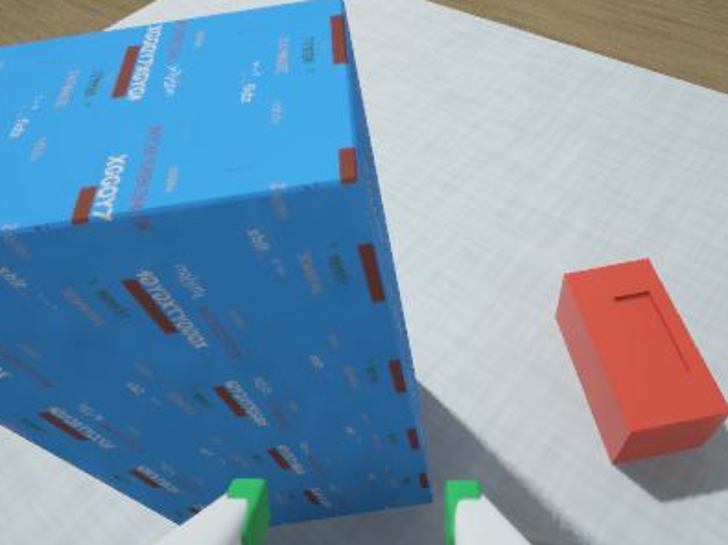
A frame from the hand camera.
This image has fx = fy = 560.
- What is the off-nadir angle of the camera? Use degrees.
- roughly 39 deg
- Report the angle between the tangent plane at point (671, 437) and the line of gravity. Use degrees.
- roughly 0 deg
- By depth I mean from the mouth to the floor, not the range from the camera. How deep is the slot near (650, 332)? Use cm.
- roughly 0.3 centimeters
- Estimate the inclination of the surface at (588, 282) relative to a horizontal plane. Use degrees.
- roughly 0 deg
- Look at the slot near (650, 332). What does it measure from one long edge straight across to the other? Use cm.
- roughly 2.0 centimeters
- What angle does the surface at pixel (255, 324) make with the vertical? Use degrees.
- roughly 0 deg
